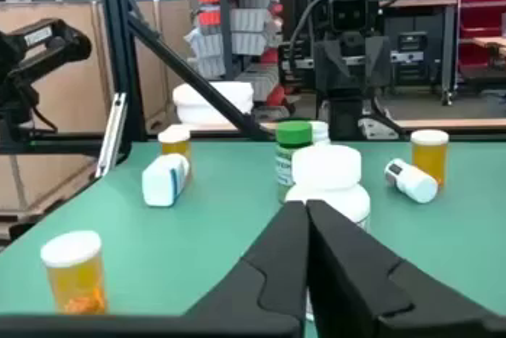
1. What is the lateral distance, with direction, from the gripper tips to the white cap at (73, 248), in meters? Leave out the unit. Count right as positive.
-0.156
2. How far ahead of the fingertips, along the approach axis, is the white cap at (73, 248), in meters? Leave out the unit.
0.217
